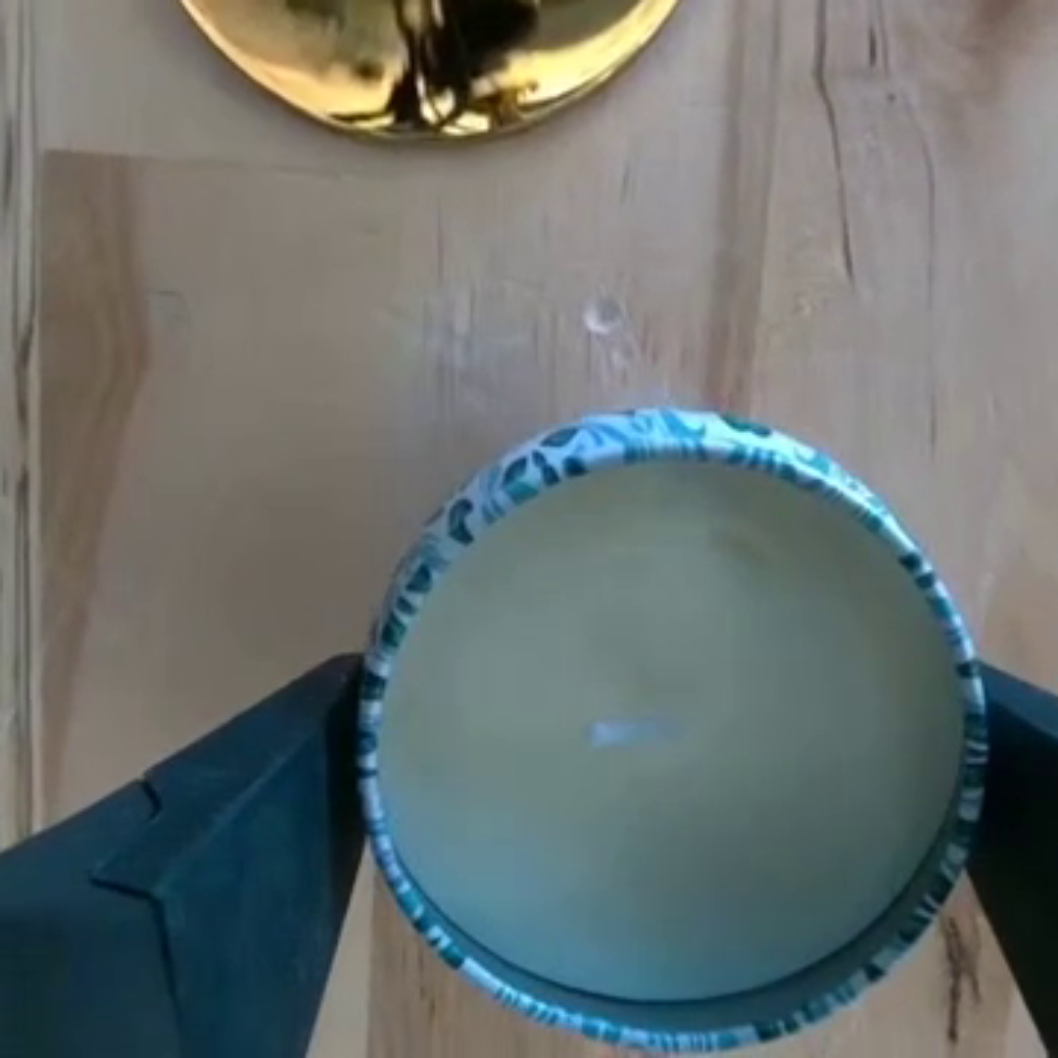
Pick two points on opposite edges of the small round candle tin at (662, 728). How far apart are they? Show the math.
Real size ≈ 5.9 cm
Endpoints: (371, 649), (978, 814)
Size in the image = √((978 − 371)² + (814 − 649)²) = 629 px
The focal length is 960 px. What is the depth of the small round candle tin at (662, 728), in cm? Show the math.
Depth = focal length × real size / size in the image = 960 × 5.9 / 629 = 9.0 cm
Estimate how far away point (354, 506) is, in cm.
12.2
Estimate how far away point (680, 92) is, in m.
0.115
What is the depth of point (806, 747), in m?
0.093
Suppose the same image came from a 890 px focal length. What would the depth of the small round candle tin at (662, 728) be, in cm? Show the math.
Depth = focal length × real size / size in the image = 890 × 5.9 / 629 = 8.3 cm
